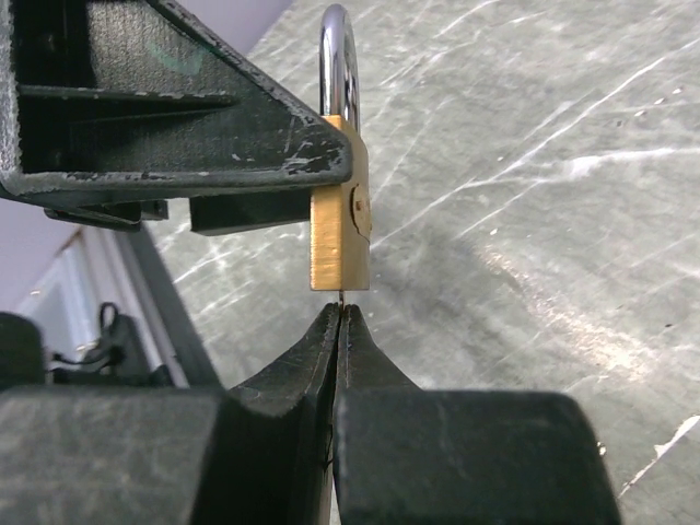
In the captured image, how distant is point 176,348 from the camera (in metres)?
0.36

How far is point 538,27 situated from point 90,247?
0.51 meters

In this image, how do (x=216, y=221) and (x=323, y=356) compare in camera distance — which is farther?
(x=216, y=221)

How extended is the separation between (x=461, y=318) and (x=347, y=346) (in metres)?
0.15

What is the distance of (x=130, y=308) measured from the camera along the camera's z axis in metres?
0.41

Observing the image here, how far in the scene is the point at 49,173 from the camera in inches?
3.93

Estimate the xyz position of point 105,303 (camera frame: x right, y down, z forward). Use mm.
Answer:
(-236, 41, 400)

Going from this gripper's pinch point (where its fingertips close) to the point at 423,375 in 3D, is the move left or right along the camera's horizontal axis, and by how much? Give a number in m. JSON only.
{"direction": "right", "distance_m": 0.042}

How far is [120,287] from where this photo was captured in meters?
0.44

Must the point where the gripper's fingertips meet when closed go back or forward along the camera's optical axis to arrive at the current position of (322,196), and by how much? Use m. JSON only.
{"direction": "back", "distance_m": 0.030}

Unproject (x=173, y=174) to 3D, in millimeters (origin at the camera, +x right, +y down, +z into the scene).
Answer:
(-46, -22, 108)

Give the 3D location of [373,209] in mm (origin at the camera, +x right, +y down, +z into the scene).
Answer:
(11, -36, 304)

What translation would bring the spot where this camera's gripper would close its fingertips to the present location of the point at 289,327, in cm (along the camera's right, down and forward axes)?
(-4.3, 2.9, 15.3)

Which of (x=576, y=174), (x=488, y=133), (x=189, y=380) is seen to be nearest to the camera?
(x=576, y=174)

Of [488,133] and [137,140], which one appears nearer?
[137,140]

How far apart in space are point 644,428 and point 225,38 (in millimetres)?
531

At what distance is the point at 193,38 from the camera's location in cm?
11.3

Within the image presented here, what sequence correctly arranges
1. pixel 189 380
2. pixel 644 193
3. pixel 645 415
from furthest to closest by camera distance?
pixel 189 380
pixel 644 193
pixel 645 415

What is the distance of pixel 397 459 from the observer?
0.101 feet

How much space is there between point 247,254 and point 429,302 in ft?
0.56

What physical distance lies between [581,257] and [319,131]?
6.54 inches

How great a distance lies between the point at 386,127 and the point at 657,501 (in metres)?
0.27

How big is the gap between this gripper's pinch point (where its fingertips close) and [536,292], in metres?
0.12

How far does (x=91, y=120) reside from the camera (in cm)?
11.2

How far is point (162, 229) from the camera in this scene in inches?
17.37

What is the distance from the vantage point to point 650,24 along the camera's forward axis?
0.813 feet

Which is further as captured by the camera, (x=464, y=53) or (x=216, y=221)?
(x=464, y=53)
